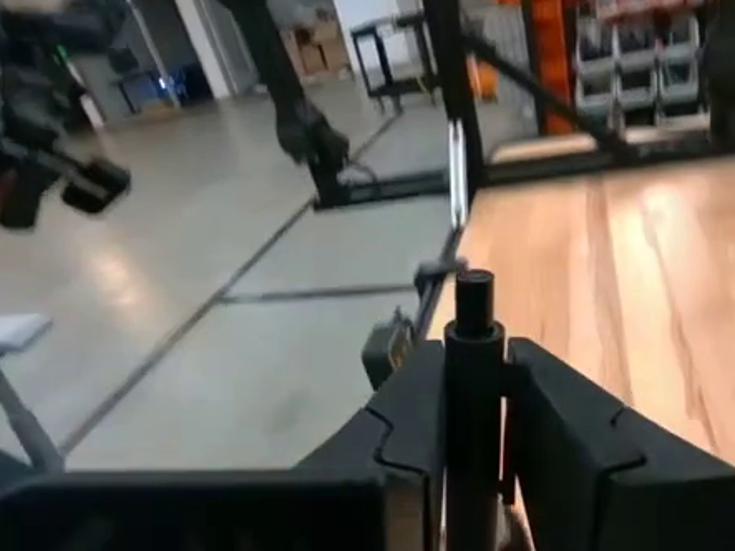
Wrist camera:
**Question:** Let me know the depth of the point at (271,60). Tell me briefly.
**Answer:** The depth of the point at (271,60) is 80.1cm.

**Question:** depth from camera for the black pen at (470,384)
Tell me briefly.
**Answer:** The distance from the camera to the black pen at (470,384) is 9.1cm.

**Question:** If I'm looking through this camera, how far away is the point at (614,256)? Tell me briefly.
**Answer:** The point at (614,256) sits 55.1cm from the camera.

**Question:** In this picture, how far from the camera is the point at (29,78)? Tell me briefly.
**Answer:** In this image, the depth of the point at (29,78) is roughly 51.7cm.

